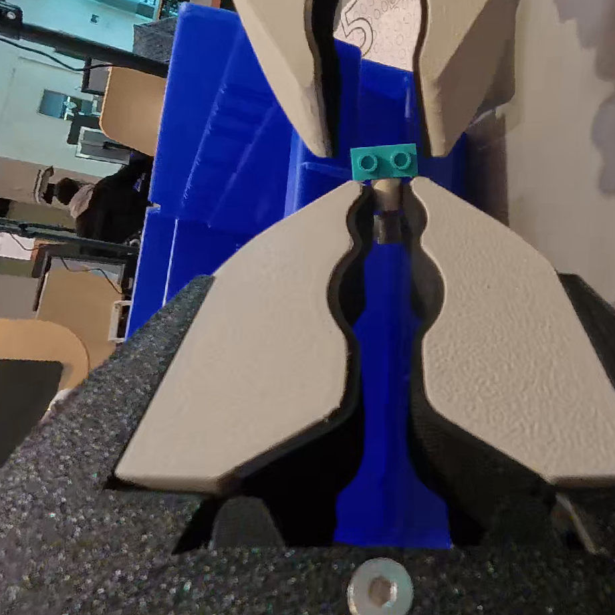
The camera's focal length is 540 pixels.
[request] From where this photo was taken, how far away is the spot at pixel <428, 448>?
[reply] 7.3 cm
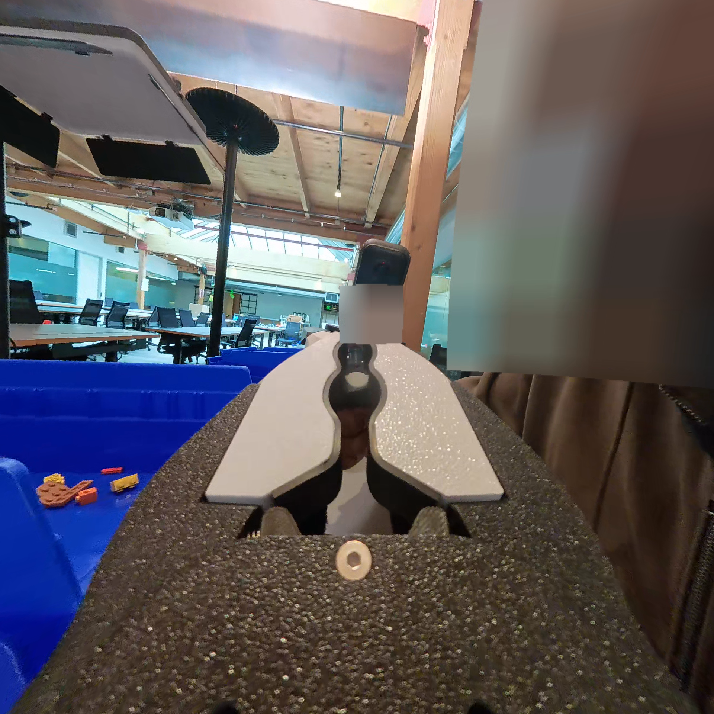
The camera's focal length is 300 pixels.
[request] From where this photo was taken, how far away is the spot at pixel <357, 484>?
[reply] 37.9 cm
